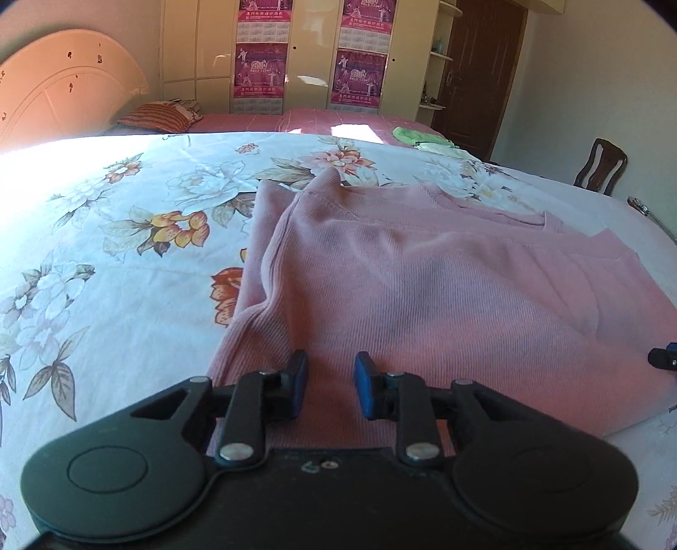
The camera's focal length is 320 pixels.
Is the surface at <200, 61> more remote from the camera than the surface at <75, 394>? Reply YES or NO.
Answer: YES
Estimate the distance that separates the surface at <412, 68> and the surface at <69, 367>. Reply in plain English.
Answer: Straight line: 2713 millimetres.
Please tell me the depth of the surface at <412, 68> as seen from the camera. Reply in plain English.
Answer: I'd say 2001 millimetres.
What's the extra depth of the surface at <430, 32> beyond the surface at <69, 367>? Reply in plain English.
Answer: 1631 millimetres more distance.
